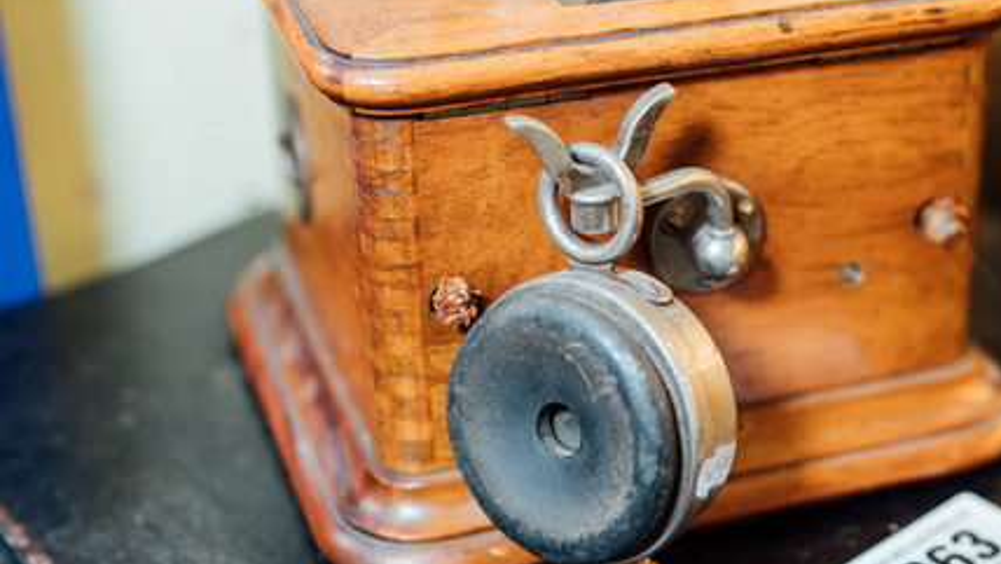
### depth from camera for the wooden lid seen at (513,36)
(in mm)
609

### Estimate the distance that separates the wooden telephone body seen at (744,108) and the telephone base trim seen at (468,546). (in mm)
141

